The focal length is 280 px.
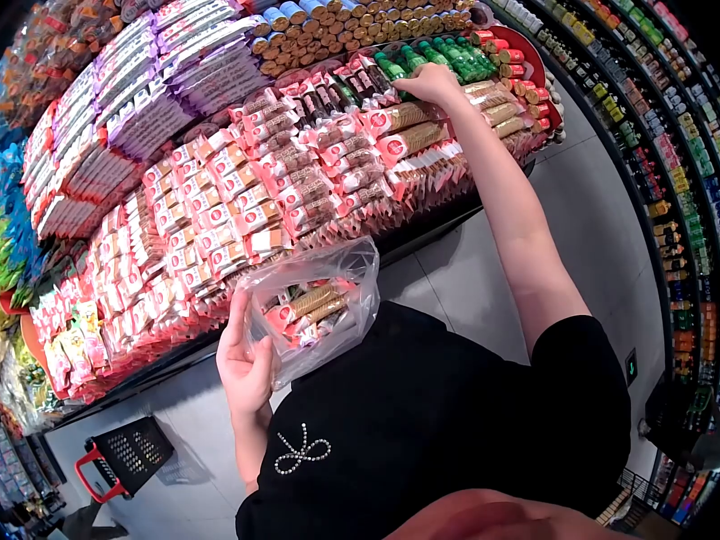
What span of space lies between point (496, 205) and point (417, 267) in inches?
43.60

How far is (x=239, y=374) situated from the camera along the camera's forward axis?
243 mm

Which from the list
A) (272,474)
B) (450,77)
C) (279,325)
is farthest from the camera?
(279,325)

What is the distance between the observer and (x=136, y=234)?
339mm

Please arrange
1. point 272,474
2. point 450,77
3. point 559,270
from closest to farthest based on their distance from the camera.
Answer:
point 272,474
point 559,270
point 450,77

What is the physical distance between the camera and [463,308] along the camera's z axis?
1.391 meters

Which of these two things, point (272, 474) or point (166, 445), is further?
point (166, 445)

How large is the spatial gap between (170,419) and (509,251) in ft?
6.628

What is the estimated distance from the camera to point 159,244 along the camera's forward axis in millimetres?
342

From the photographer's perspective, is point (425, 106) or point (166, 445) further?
point (166, 445)

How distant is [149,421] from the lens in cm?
125.1

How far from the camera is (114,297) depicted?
12.89 inches

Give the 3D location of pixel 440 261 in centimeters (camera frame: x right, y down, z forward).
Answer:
(42.6, -4.7, 142.5)

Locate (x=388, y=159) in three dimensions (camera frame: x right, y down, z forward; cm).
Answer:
(4.4, -16.5, 38.9)

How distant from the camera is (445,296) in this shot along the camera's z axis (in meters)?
1.408

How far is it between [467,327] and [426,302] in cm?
26.5

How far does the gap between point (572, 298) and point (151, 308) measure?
56.1 centimetres

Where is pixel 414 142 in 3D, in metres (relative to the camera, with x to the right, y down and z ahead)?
(0.084, -0.193, 0.381)

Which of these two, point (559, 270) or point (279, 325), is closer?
point (559, 270)

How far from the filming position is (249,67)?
11.33 inches

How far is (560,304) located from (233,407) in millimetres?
353

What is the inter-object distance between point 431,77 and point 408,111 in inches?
2.72

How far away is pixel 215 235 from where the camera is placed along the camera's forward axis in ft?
1.105
